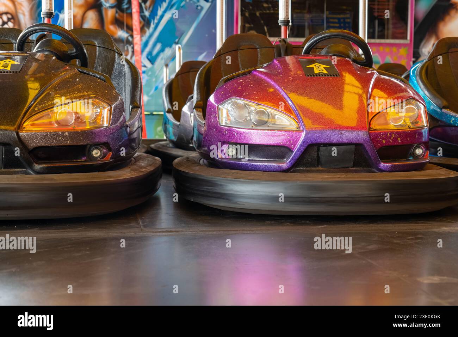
The distance between the lens and the headlight housing at 71,115 is 2.76 metres.
The distance between the lens and the surface at 51,67 is 2.96 metres.
The distance between the lens and the surface at 90,180 is 2.66 metres.
The distance between the lens and the surface at 109,150 is 2.85 metres.
The distance between the lens and the surface at 317,60 is 3.08 metres.
